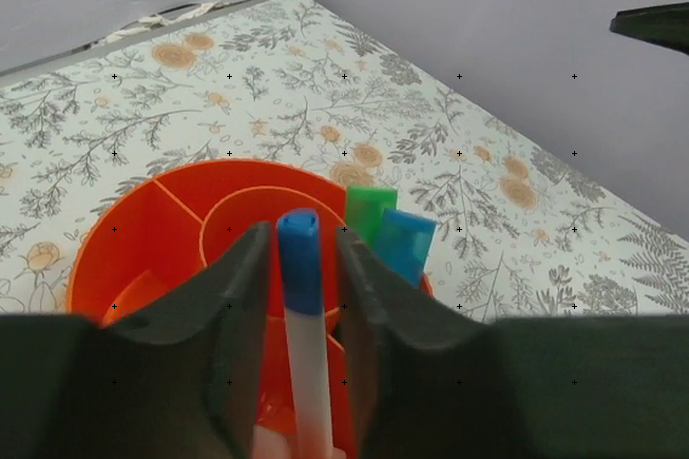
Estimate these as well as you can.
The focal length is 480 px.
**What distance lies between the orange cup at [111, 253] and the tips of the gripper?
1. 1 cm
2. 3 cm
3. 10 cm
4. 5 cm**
3

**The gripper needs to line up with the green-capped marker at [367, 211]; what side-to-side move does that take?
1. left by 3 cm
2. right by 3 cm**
2

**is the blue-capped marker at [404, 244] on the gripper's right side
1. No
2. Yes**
2

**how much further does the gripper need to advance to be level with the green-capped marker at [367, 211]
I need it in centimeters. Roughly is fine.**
5 cm

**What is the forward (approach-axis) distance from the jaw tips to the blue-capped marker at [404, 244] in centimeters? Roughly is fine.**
3 cm

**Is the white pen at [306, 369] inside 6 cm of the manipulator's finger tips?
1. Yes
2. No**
1

